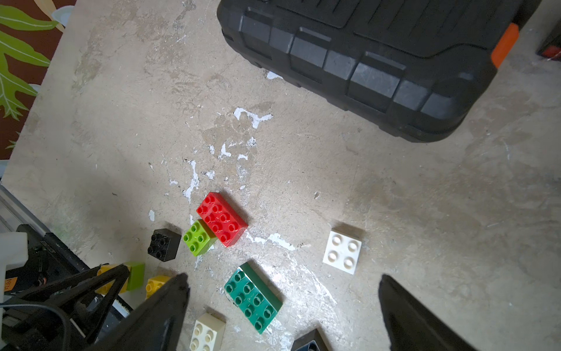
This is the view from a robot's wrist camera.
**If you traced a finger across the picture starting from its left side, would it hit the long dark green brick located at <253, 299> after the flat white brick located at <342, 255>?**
No

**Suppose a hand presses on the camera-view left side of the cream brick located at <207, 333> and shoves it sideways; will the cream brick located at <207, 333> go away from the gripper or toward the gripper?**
Toward the gripper

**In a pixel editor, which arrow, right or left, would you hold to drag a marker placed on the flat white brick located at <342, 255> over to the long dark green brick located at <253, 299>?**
Left

